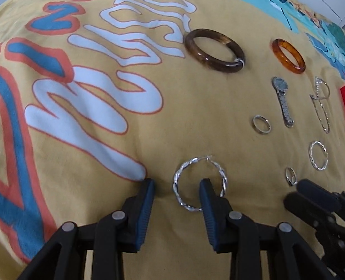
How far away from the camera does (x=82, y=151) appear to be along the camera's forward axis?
0.097m

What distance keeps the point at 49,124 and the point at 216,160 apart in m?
0.122

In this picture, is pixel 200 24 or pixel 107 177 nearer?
pixel 107 177

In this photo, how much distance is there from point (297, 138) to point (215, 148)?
0.116m

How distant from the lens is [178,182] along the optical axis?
0.111 meters

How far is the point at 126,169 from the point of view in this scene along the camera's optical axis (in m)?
0.104

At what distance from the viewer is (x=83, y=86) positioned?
0.367 ft

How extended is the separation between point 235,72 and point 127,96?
0.123 m

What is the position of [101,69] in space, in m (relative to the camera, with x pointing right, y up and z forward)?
(-0.058, 0.057, 0.121)

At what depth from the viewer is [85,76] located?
0.115 meters

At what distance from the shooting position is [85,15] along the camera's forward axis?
14.8cm

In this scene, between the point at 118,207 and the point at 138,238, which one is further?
the point at 118,207

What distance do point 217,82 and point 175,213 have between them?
123 mm

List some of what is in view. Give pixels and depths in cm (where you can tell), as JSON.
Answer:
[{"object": "plain ring", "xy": [262, 124]}, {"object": "yellow printed cloth", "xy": [74, 190], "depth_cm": 8.8}, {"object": "dark brown bangle", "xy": [214, 50]}, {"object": "twisted silver hoop", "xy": [200, 183]}, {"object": "amber bangle", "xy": [289, 56]}, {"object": "chain", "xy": [318, 104]}]

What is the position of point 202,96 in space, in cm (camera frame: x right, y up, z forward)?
(2.5, 3.7, 14.0)

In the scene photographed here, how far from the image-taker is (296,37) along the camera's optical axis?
27.0 centimetres

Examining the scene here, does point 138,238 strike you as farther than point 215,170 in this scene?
No

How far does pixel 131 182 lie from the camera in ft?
0.339
